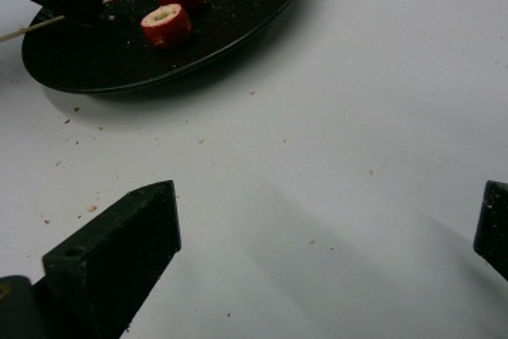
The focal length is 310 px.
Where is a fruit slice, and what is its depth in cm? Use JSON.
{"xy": [166, 29], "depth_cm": 17.9}
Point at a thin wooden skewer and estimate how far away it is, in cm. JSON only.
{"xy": [31, 27], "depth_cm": 21.8}
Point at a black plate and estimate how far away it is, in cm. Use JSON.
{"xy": [98, 58], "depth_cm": 20.0}
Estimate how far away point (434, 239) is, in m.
0.111
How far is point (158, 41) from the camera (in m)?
0.183
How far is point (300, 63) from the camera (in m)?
0.178
